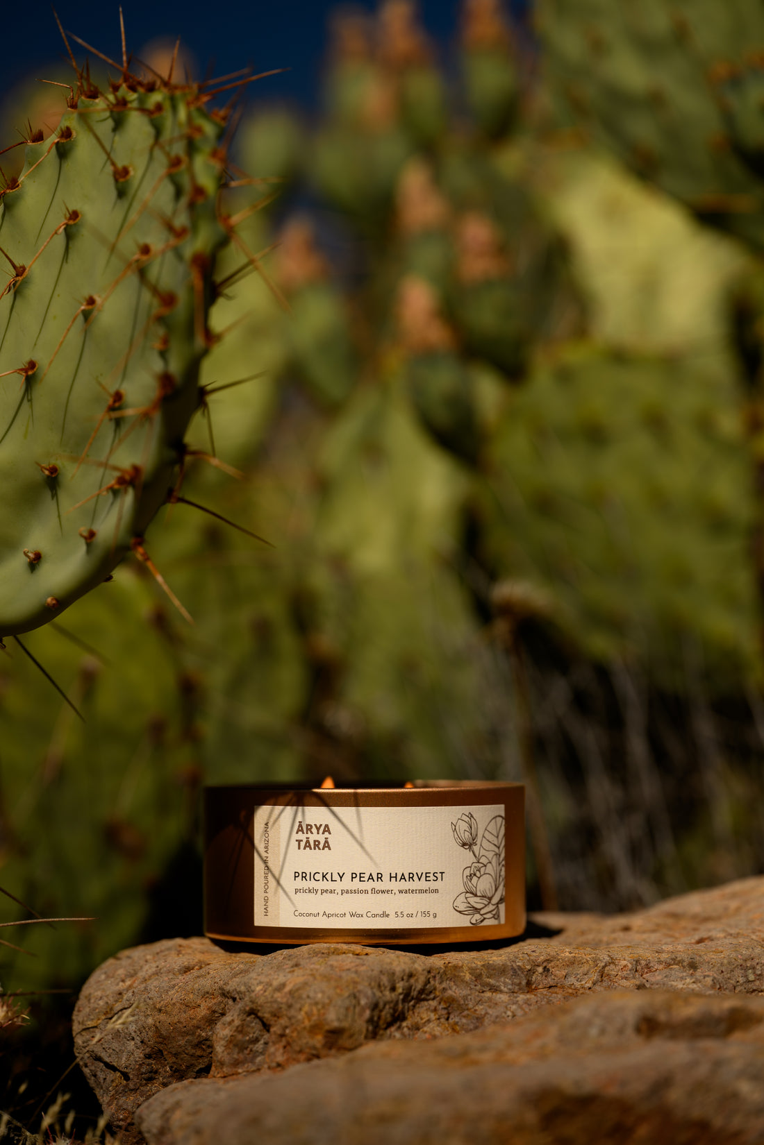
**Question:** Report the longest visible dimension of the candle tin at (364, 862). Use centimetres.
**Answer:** 8.2 centimetres

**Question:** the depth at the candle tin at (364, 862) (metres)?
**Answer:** 0.471 metres

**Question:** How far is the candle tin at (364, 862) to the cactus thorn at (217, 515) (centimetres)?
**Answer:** 10.0 centimetres

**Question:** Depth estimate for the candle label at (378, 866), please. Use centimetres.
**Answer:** 47.0 centimetres

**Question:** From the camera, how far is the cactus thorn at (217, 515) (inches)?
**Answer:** 17.3 inches

